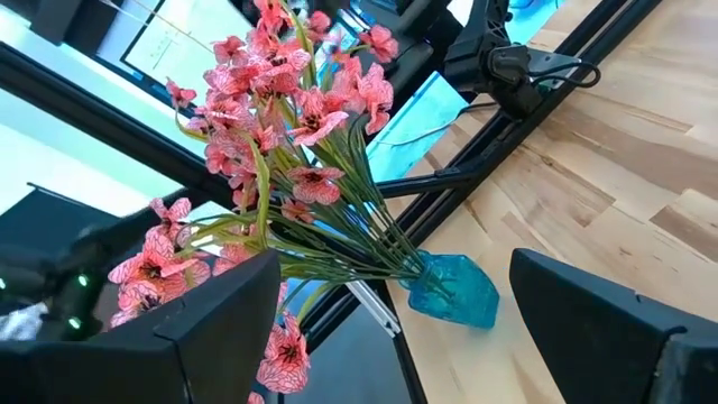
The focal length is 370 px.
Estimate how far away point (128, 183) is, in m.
2.822
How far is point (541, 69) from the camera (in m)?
0.516
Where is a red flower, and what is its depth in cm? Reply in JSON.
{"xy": [312, 190], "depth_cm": 23.7}
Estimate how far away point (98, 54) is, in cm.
288.0
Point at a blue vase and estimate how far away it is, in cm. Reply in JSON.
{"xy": [452, 293], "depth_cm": 38.2}
